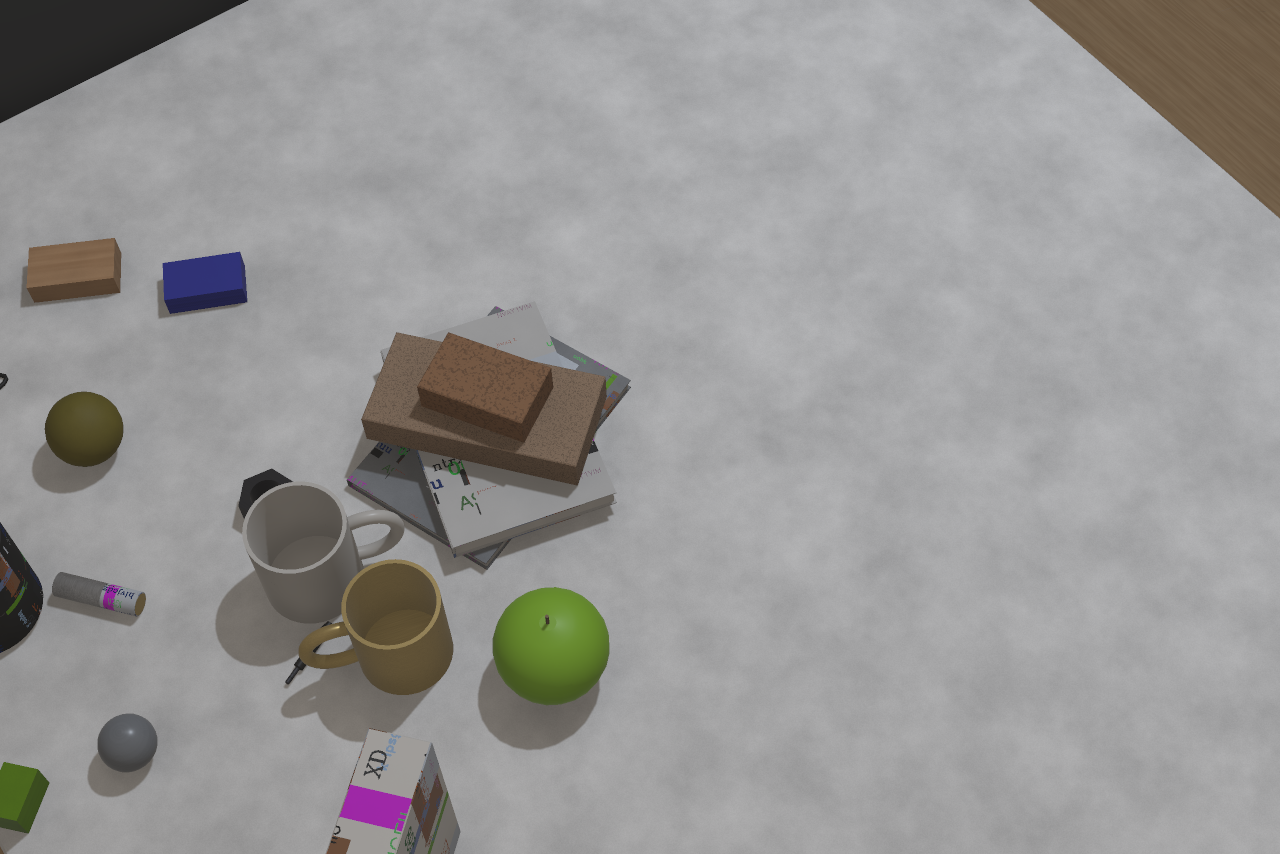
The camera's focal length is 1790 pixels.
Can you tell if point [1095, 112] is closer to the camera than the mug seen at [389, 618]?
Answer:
no
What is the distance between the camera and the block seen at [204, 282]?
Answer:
143 cm or so.
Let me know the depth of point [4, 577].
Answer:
I'd say 123 cm.
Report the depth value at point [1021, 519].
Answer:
Close to 133 cm.
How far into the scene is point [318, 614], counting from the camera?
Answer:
Roughly 128 cm from the viewpoint.
